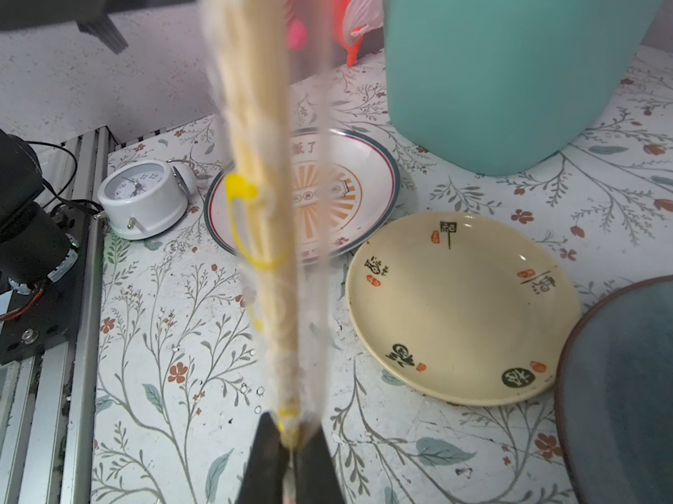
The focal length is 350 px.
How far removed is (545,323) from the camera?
0.25m

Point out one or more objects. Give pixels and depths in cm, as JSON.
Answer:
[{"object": "cream dish", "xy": [462, 305], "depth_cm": 27.3}, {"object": "white clock", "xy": [142, 198], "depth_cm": 32.4}, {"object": "patterned plate", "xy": [366, 187], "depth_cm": 35.8}]

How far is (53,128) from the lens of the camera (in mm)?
513

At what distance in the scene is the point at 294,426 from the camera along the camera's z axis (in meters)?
0.08

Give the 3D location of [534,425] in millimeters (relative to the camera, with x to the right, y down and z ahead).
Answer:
(113, 94, 223)

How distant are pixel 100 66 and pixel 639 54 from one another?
753 millimetres

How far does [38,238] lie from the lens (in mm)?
293

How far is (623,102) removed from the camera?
1.375ft

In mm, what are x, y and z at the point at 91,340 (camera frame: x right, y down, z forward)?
(-220, 74, 283)

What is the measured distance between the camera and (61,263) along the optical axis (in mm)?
316

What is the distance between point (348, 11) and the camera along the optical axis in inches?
13.63

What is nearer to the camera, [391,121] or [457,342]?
[457,342]

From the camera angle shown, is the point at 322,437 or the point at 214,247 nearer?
the point at 322,437

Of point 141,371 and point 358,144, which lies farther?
point 358,144

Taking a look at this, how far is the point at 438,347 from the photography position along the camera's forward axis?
25.3cm

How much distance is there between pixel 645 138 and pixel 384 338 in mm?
330

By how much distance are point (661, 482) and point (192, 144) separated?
0.53 m

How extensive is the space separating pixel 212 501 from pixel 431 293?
0.658 feet
